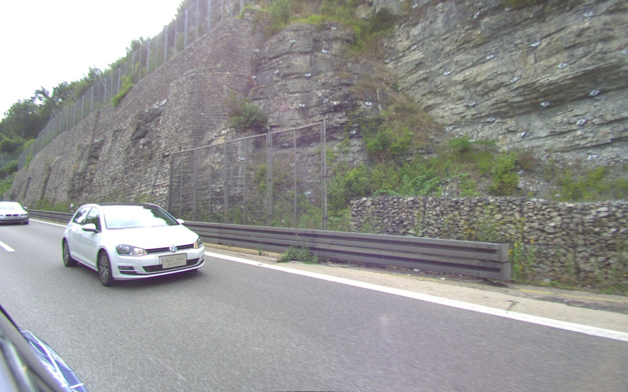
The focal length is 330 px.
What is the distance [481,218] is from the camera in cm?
718

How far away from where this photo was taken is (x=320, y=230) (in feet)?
31.3

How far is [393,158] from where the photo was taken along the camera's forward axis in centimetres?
1521

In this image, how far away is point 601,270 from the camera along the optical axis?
19.5 ft

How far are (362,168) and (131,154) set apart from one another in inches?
588

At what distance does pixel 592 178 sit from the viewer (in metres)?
11.4

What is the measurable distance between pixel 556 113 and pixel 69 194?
34.0m

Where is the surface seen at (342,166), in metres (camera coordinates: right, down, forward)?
(1.58, -1.32, 15.37)

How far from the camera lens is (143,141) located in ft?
68.2

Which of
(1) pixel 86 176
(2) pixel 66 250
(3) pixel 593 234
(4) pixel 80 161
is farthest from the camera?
(4) pixel 80 161

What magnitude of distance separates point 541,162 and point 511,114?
317 cm

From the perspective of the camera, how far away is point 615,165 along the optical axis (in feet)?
37.5

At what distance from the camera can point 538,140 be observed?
13.7 m

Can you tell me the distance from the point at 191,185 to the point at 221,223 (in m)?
4.11

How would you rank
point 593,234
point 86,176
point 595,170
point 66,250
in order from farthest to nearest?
point 86,176
point 595,170
point 66,250
point 593,234

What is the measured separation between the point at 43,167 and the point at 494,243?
45.1 m

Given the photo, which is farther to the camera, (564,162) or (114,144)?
(114,144)

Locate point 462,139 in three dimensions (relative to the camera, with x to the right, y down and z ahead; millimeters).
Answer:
(6690, -2345, 14283)

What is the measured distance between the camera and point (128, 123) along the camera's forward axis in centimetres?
2272

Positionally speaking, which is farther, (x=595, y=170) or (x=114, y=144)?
(x=114, y=144)

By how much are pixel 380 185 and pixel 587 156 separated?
7.78 m

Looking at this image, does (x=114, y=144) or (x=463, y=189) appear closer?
(x=463, y=189)

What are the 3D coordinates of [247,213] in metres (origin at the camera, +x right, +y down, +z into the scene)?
(-2.27, 0.66, 11.90)
